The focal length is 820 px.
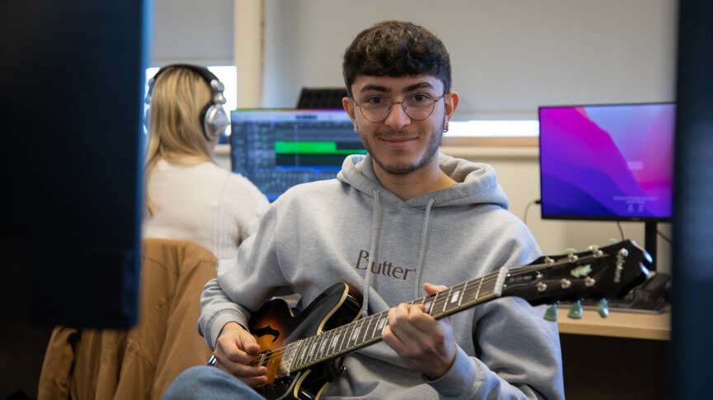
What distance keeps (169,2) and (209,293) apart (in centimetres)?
214

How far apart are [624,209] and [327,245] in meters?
1.10

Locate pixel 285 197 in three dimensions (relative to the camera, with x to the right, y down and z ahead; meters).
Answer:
(-0.13, 0.00, 1.55)

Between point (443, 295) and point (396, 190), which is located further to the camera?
point (396, 190)

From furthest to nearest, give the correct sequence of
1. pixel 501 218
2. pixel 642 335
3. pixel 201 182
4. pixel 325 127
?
1. pixel 325 127
2. pixel 201 182
3. pixel 642 335
4. pixel 501 218

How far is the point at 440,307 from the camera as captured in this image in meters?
1.12

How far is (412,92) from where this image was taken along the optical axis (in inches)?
54.1

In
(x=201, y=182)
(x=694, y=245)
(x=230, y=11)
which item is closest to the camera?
(x=694, y=245)

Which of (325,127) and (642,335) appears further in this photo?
(325,127)

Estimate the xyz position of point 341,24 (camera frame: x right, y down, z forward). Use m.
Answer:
(-0.06, -0.67, 3.13)

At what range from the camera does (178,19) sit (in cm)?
342

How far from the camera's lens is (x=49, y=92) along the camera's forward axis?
564mm

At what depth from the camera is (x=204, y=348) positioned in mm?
1630

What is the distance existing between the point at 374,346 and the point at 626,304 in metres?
0.86

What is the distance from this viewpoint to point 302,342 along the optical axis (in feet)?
4.46

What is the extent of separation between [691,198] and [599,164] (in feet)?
6.14

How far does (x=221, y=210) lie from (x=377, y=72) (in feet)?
2.84

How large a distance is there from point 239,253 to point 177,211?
518mm

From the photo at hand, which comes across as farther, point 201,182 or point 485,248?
point 201,182

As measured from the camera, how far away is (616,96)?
8.95 ft

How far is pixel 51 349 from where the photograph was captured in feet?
5.43

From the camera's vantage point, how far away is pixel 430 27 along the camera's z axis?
9.77 feet

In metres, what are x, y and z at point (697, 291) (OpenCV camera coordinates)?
(0.18, 0.05, 0.43)
